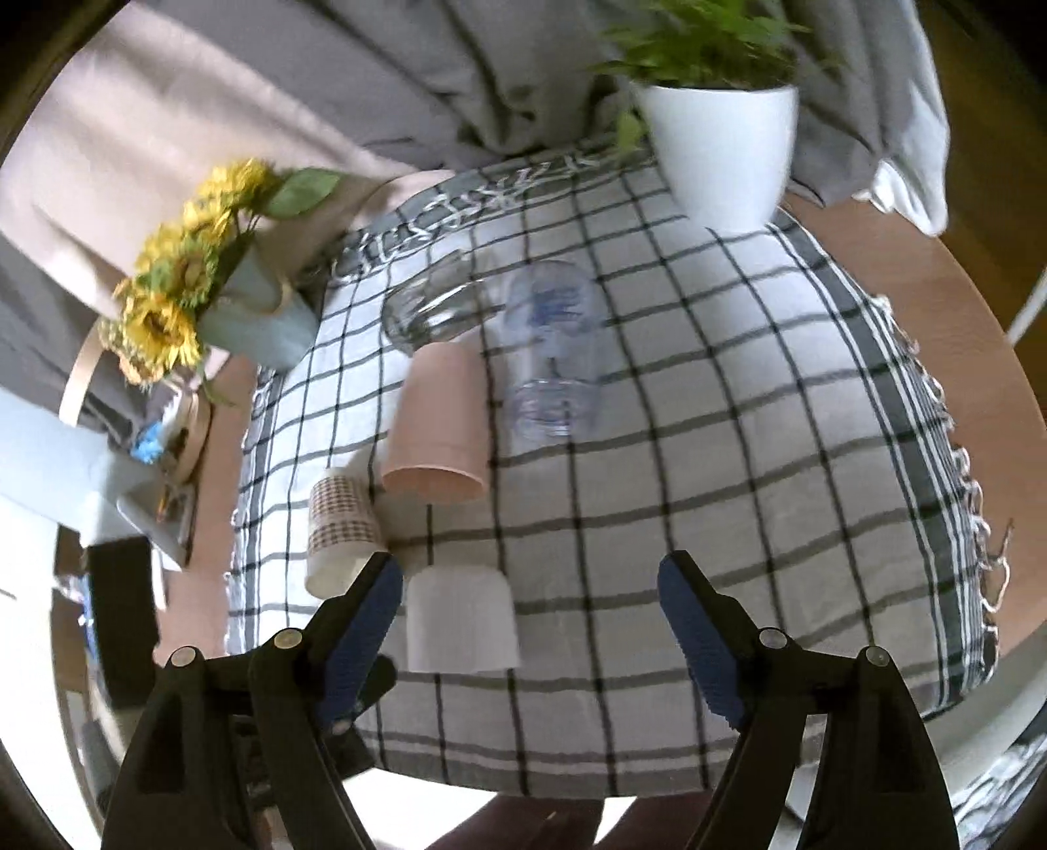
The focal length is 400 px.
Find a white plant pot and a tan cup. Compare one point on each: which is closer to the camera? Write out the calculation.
White plant pot: pixel (721, 146), depth ≈ 21.9 cm
Tan cup: pixel (438, 446), depth ≈ 24.8 cm
Comparison: 21.9 < 24.8
Closer to the camera: white plant pot
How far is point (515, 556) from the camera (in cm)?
27.1
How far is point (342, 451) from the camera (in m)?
0.370
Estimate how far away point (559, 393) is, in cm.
24.3
